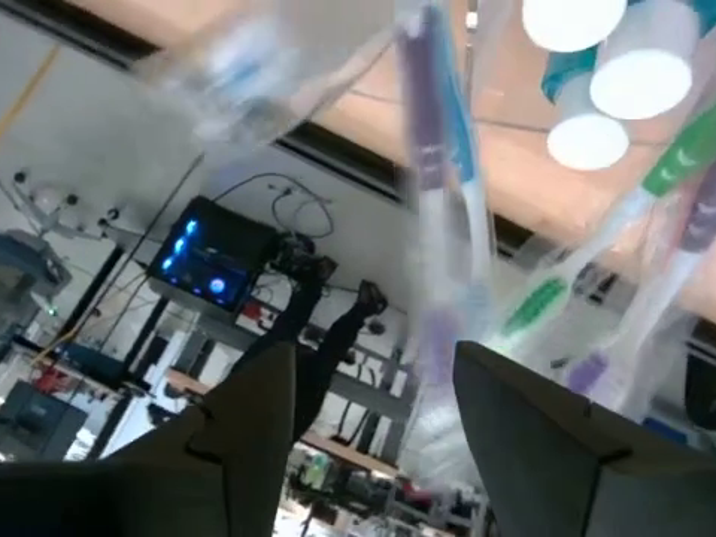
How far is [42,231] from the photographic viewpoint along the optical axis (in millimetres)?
3229

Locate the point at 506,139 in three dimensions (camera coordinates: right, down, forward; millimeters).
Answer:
(83, -73, 278)

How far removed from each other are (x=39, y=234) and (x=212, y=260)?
1.836 metres

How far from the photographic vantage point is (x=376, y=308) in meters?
2.557

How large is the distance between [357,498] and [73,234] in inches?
100.36

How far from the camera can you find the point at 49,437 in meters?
2.324

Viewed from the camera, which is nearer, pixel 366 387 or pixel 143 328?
pixel 366 387

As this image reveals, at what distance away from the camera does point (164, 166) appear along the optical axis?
2173 millimetres

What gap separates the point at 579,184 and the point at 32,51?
7.146 feet

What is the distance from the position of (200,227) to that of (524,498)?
2353 millimetres

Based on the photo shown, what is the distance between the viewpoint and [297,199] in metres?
2.046

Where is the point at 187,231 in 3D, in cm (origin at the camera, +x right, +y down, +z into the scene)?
(-81.8, -17.5, 226.2)

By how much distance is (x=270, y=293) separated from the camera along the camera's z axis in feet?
8.687

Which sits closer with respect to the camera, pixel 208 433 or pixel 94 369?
pixel 208 433

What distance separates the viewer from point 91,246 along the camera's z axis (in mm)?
3094

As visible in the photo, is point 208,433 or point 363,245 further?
point 363,245

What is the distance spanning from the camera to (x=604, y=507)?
59 mm
